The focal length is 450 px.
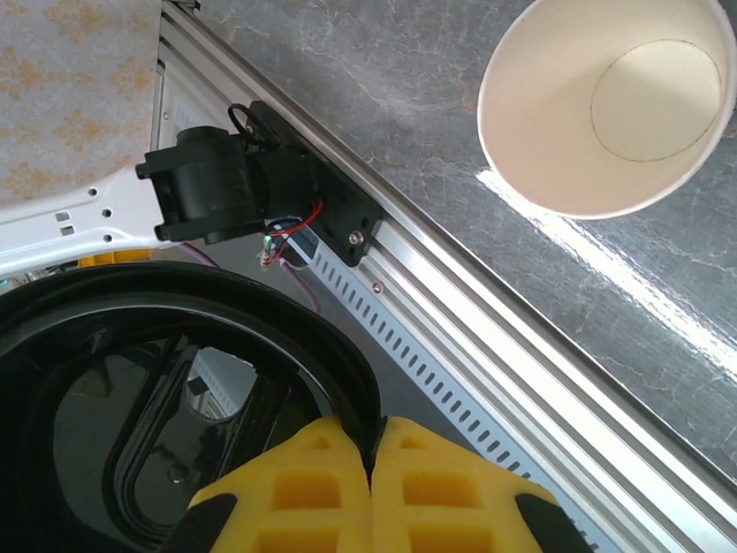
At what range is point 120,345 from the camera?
9.6 cm

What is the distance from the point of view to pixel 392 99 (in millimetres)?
356

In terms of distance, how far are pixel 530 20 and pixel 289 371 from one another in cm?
16.2

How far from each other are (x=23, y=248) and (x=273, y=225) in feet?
0.608

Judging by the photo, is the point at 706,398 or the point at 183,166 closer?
the point at 706,398

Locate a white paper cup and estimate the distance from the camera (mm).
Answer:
[605,97], 252 mm

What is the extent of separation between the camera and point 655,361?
275mm

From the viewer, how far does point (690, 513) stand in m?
0.285

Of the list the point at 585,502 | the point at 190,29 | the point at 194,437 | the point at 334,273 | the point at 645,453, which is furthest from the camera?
the point at 190,29

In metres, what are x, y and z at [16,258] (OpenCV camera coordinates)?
(-0.255, -0.010, 0.318)

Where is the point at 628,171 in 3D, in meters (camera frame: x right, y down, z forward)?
(0.141, -0.056, 0.247)

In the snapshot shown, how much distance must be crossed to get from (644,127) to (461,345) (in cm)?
20.6

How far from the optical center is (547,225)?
29.9 centimetres

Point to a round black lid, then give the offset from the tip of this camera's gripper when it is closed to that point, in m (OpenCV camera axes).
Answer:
[174, 393], offset (-0.045, -0.008, 0.008)

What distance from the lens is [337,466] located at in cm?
7.1

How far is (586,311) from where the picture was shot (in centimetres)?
29.7

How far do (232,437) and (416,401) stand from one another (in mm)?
347

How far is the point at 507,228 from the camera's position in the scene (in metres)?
0.320

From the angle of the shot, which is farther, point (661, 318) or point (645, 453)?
point (645, 453)
